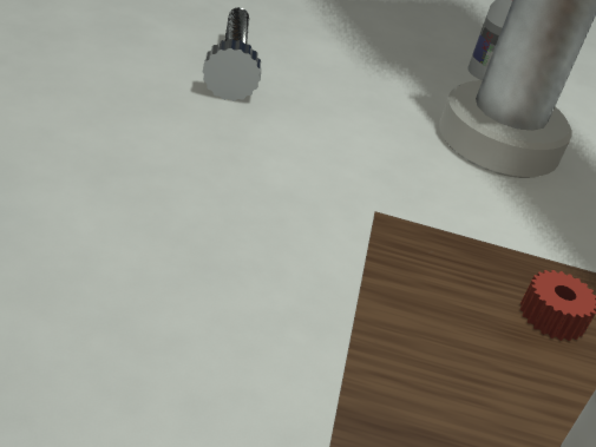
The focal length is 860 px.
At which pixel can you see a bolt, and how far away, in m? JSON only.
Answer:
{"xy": [233, 61], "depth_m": 0.700}

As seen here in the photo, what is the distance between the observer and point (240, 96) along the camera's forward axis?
0.72 metres

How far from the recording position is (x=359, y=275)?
0.57 m

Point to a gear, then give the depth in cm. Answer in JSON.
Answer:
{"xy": [558, 304], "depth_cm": 55.4}

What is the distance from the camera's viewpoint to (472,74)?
86.2cm

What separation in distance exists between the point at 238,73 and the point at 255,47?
0.11 m

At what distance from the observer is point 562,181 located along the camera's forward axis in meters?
0.73

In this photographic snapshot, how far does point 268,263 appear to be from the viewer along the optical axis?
0.56 meters

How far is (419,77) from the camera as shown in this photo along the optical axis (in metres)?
0.83

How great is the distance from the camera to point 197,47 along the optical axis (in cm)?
78.6

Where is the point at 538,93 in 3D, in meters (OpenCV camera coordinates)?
(0.194, -0.105, 0.693)

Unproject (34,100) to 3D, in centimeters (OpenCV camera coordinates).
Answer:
(-20.2, -9.4, 66.0)

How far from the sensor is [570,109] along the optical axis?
84.7 cm
